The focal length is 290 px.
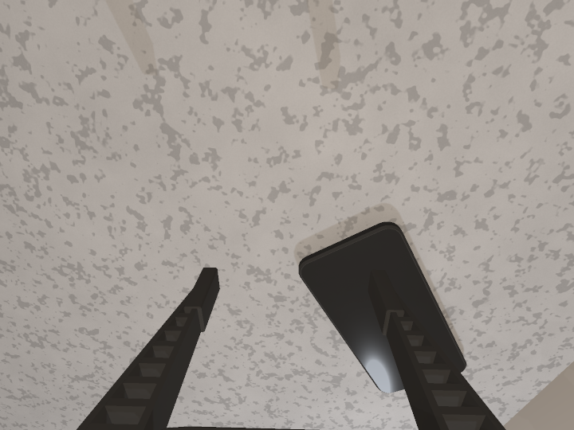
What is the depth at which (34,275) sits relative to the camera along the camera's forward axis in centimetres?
23.5

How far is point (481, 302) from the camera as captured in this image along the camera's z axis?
8.61 inches

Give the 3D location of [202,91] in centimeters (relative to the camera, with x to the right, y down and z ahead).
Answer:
(-4.8, -7.0, 16.6)

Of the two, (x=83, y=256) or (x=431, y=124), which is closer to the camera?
(x=431, y=124)

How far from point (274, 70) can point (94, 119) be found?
0.371ft

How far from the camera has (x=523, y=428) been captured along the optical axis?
1.967ft

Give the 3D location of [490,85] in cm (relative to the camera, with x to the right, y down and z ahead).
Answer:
(10.8, -6.9, 15.6)

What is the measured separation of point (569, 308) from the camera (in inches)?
8.50

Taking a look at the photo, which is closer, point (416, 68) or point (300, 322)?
point (416, 68)

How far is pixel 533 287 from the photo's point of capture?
210mm

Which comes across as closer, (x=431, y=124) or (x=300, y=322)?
(x=431, y=124)

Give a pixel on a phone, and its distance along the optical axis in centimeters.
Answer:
(351, 304), 21.7 centimeters

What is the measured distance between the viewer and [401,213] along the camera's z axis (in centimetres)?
19.1

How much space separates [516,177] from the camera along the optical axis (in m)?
0.18

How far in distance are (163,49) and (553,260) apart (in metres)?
0.28

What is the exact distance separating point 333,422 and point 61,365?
0.27m

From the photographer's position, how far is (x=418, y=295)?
209mm

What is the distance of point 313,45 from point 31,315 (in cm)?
31.2
